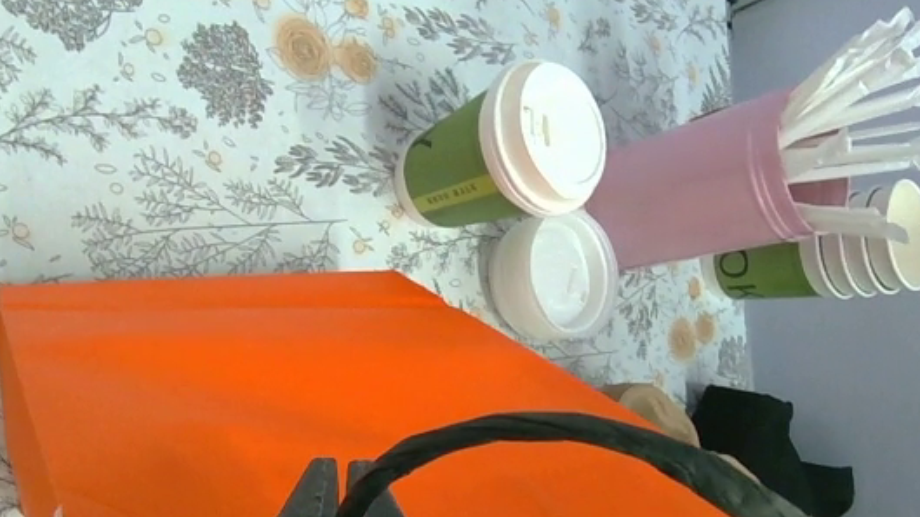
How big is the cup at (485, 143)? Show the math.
Actual span ≈ 12.6 cm
Edges: (402, 153), (604, 131)
Span in pixels = √((604 − 402)² + (153 − 131)²) = 203 px
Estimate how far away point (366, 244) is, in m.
0.488
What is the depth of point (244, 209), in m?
0.440
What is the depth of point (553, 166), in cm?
41.9
